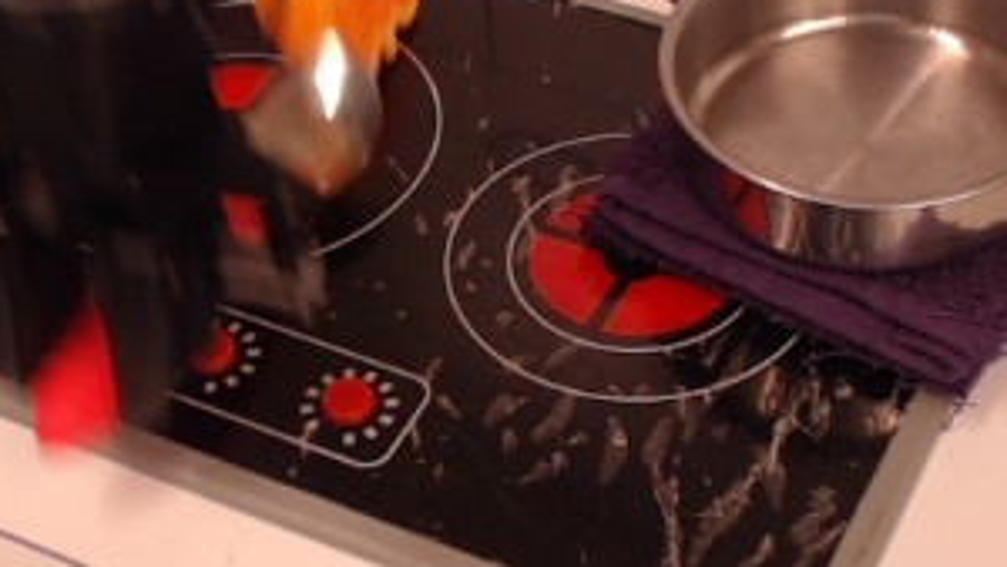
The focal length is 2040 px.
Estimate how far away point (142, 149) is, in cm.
40.0
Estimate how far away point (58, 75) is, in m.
0.381
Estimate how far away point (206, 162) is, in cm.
39.8
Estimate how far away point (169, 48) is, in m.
0.401
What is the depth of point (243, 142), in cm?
40.4
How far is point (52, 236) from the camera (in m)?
0.418
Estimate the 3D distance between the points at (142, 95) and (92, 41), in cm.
2.3
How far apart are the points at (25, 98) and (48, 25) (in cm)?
2.0
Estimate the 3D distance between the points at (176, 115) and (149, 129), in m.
0.009
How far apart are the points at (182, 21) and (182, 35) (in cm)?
0.3
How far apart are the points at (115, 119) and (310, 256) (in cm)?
4.7
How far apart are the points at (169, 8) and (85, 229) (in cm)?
5.0
